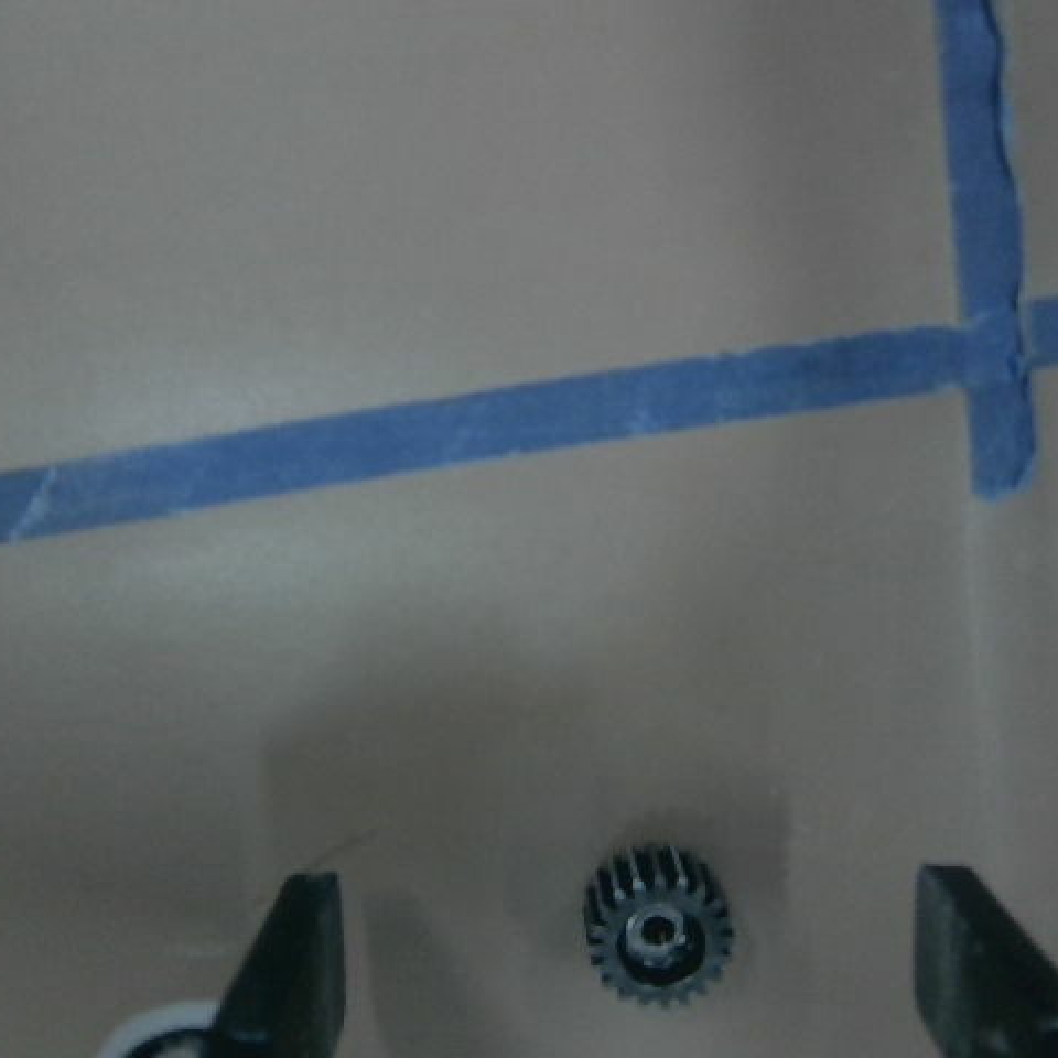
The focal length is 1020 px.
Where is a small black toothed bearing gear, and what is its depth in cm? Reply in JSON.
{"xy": [657, 913], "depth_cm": 15.6}
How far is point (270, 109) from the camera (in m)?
0.14
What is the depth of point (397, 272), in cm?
14.3
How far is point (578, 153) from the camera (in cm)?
14.1
